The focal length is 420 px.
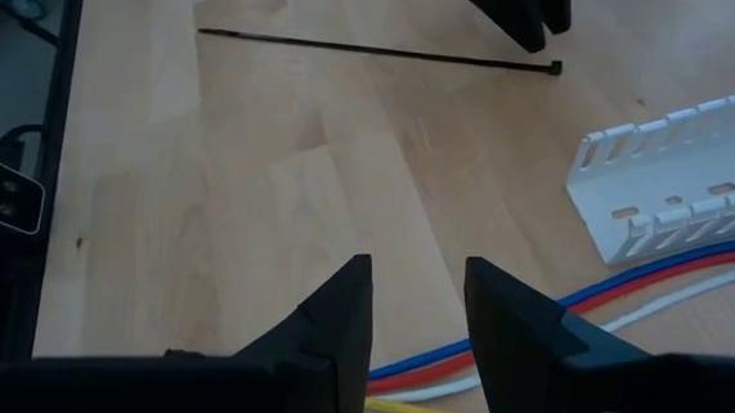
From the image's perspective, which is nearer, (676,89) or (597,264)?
(597,264)

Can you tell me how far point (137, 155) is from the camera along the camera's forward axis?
0.32 meters

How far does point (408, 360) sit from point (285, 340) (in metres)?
0.16

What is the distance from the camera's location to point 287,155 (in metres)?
0.29

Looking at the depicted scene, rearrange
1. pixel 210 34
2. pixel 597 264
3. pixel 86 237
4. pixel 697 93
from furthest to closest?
pixel 210 34 → pixel 86 237 → pixel 697 93 → pixel 597 264

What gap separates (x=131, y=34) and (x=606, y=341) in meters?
0.45

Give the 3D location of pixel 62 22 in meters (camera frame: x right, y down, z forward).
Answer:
(-0.310, -0.187, 0.422)

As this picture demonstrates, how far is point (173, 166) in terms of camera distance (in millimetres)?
308

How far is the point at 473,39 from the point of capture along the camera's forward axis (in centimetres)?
31.1

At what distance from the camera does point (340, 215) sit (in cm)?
26.3

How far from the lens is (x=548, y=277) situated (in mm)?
222

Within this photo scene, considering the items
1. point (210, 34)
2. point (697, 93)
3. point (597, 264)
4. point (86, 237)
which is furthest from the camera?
point (210, 34)

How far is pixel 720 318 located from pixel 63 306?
0.37 meters

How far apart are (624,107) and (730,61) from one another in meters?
0.07

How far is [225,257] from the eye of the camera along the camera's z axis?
10.41 inches

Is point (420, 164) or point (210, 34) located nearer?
point (420, 164)

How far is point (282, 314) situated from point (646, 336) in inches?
7.40

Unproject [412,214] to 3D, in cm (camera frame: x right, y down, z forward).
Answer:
(2.7, 0.5, 25.4)

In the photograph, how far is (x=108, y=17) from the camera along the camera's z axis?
1.335ft

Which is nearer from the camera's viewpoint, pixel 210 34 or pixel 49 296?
pixel 49 296

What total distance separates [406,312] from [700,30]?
273 millimetres

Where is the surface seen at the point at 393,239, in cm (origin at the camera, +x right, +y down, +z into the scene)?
(1.5, 2.0, 24.9)

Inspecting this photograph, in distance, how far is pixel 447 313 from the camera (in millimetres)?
223
